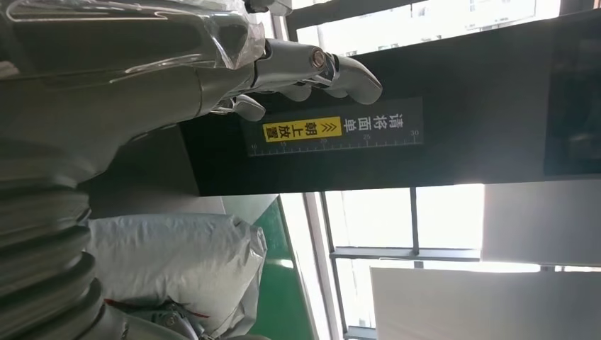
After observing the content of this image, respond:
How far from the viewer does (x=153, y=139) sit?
0.383 meters
